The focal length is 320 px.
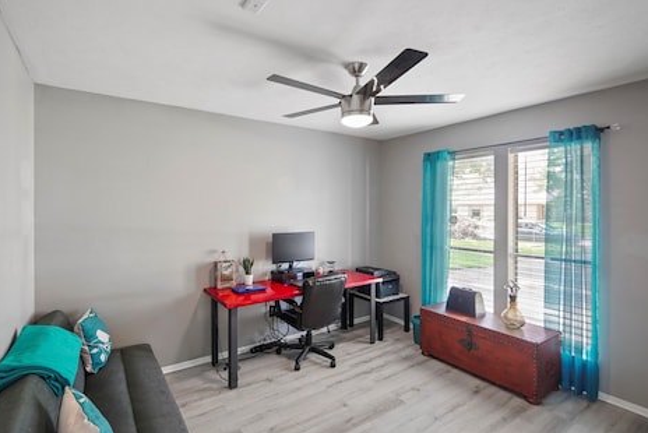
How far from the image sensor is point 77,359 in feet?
5.57

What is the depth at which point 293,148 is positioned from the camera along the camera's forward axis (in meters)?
3.68

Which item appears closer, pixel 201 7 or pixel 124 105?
pixel 201 7

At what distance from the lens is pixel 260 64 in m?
2.05

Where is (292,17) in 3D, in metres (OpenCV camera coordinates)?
(-0.17, -1.00, 1.57)

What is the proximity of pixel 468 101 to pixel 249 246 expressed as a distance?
247 centimetres

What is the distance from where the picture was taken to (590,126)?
2.91 metres

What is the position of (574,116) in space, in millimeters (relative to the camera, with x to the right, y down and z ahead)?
(2062, -852, 3047)

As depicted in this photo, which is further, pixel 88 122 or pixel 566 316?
pixel 566 316

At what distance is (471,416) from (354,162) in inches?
113

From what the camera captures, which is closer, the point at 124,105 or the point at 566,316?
the point at 124,105

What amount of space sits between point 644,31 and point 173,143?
3.22 m

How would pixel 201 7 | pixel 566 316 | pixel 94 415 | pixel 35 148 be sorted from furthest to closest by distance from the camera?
1. pixel 566 316
2. pixel 35 148
3. pixel 201 7
4. pixel 94 415

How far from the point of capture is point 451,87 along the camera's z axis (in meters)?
2.67

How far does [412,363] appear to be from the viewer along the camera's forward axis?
3329mm

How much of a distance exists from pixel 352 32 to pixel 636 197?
252 centimetres

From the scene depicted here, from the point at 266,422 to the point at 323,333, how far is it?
177cm

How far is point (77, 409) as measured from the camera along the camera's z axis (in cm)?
108

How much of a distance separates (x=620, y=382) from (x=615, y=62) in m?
2.36

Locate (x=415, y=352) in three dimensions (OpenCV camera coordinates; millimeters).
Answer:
(905, 1416, 3576)

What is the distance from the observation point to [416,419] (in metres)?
2.48

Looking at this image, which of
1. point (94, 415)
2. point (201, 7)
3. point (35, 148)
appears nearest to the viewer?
point (94, 415)

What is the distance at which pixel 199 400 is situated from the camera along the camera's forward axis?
2.45m
